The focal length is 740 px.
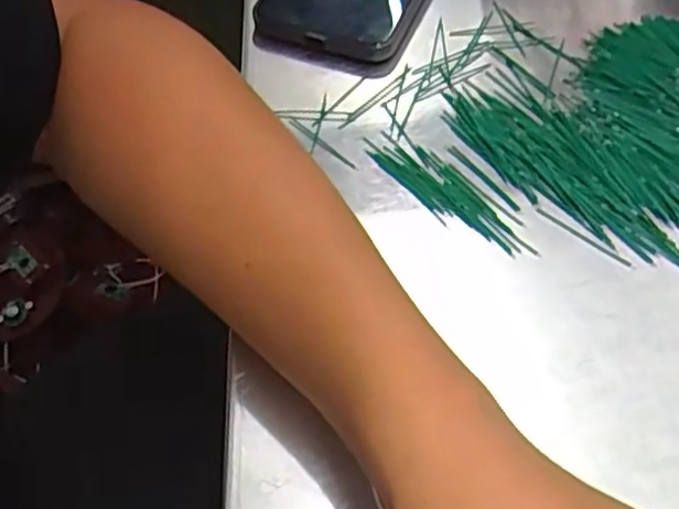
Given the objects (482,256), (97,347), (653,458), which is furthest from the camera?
(97,347)

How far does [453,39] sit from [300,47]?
78 mm

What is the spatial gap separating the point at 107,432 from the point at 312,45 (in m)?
0.27

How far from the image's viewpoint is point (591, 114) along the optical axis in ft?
1.11

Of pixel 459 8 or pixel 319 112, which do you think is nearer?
pixel 319 112

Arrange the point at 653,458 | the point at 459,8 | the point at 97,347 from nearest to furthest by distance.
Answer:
the point at 653,458, the point at 459,8, the point at 97,347

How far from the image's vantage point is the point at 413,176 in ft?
1.08

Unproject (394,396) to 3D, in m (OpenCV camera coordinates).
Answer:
(0.015, 0.038, 0.204)

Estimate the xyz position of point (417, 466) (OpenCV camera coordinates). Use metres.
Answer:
(0.020, 0.055, 0.198)

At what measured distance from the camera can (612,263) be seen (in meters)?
0.30

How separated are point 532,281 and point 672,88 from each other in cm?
11.7

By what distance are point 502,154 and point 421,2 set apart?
104 millimetres

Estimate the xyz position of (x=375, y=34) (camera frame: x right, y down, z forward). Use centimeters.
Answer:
(1.8, -10.8, 35.8)

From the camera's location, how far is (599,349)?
0.28 metres

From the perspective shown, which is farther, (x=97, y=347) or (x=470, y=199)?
(x=97, y=347)

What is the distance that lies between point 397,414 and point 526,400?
89mm

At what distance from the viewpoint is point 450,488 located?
19.4 cm

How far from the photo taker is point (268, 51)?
38.6 cm

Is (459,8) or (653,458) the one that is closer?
(653,458)

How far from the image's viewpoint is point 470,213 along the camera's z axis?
1.045ft

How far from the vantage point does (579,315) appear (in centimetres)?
29.2

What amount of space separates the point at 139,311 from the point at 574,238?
1.879 ft

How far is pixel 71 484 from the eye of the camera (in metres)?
0.47
